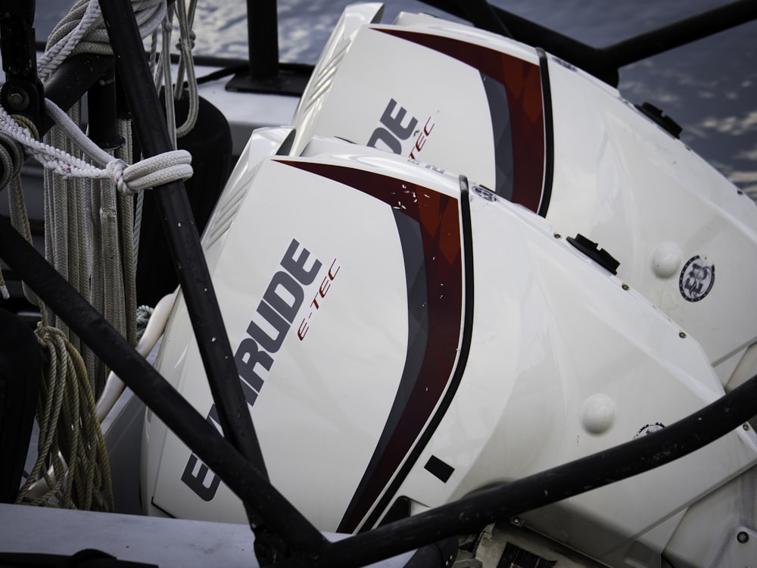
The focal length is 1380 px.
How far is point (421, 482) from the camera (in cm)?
205.2
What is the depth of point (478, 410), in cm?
205.2
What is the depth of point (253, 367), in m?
2.09
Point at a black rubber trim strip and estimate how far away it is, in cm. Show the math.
Location: (456, 376)
Opposite edges: (365, 530), (465, 179)
Size in pixels = √((465 - 365)² + (530 - 179)²) = 365 px
True size ≈ 54.7 cm
Depth = focal length · true size / size in pixels = 1380 · 54.7 / 365 = 206.8 cm
